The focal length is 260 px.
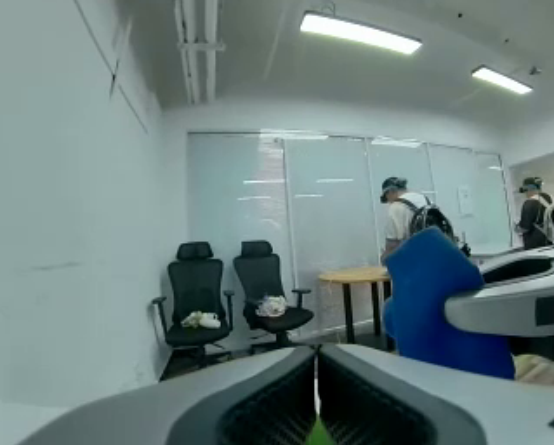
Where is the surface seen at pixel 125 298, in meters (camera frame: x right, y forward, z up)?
(-0.944, 1.508, -0.462)

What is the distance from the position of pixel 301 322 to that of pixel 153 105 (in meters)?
2.357

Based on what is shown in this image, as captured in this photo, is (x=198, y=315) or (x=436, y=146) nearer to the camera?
(x=198, y=315)

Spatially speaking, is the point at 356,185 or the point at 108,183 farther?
the point at 356,185

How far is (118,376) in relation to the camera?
3.966 ft

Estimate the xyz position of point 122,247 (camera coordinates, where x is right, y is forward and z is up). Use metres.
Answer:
(-0.962, 1.532, -0.153)

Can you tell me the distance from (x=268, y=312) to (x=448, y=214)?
9.394 feet

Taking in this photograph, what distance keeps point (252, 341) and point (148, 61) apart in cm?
273.6

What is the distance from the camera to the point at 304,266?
2.776m

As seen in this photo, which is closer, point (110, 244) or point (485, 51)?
point (110, 244)

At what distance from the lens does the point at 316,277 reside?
2796 millimetres

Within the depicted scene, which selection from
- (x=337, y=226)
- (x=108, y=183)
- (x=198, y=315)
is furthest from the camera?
(x=337, y=226)

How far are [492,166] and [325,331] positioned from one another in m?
3.999

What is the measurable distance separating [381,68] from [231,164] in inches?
95.90

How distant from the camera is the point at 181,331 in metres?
2.003

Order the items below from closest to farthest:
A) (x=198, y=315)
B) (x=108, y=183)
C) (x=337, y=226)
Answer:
(x=108, y=183), (x=198, y=315), (x=337, y=226)

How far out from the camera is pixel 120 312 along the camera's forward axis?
1.399 m

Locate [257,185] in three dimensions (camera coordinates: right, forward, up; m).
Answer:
(-0.204, 2.756, 0.395)

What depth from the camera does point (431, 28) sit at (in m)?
2.335

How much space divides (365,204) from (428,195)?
104.1cm

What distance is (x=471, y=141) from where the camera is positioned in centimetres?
354.5

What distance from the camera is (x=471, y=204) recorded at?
133.96 inches

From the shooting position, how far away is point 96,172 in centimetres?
120.8
